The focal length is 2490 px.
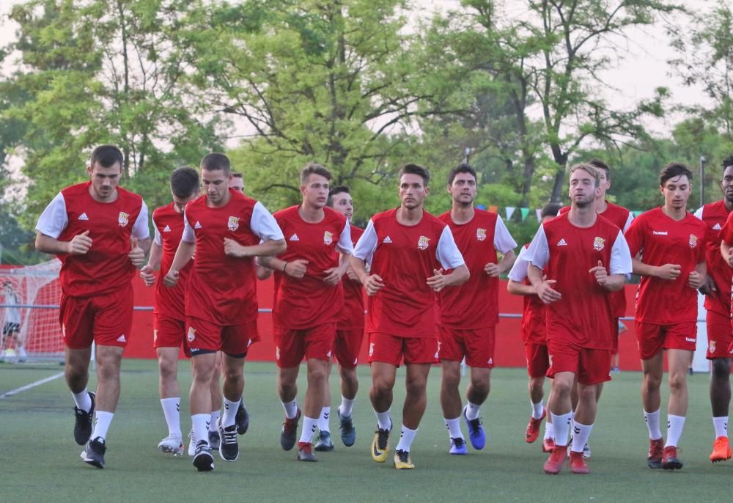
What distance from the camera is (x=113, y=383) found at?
17953 mm

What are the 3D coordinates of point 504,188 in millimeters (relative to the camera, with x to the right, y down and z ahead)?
(4012, -1841, 72375)

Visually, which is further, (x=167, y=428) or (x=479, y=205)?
(x=479, y=205)

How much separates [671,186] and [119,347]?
4541 mm

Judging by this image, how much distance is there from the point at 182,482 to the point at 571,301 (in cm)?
363

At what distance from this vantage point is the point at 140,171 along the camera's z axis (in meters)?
68.3

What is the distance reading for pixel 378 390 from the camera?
62.3ft

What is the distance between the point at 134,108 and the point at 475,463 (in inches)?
1821

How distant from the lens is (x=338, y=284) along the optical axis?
2042 cm

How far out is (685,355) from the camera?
755 inches

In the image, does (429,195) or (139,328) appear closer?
(139,328)

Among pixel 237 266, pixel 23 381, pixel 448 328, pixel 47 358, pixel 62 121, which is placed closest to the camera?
pixel 237 266

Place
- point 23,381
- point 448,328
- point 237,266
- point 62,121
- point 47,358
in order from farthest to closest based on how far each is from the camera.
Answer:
point 62,121 > point 47,358 > point 23,381 > point 448,328 > point 237,266

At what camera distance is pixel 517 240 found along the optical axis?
7094 centimetres

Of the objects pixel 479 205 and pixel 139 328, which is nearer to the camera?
pixel 139 328

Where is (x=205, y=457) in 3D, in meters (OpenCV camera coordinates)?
(-1.09, 1.40, 16.92)

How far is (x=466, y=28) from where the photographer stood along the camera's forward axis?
2958 inches

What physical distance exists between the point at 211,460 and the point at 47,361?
34558 mm

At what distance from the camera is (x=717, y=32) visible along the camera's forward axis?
77.5 meters

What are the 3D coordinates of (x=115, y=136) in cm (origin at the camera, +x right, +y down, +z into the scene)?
(-662, -305, 6575)

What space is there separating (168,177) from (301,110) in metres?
4.04

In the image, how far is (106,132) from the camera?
65.6 m

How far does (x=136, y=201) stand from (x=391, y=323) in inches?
83.9
